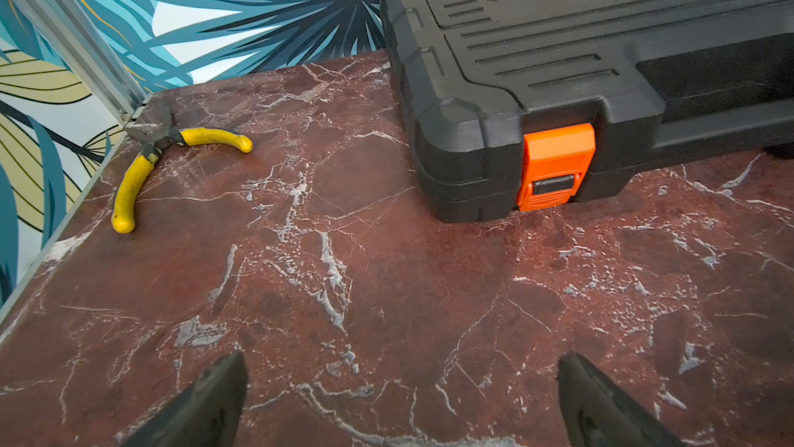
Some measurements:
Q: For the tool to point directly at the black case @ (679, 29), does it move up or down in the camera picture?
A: Up.
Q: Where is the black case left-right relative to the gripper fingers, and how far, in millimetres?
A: 172 millimetres to the right.
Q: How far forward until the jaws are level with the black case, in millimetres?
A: Around 156 millimetres.
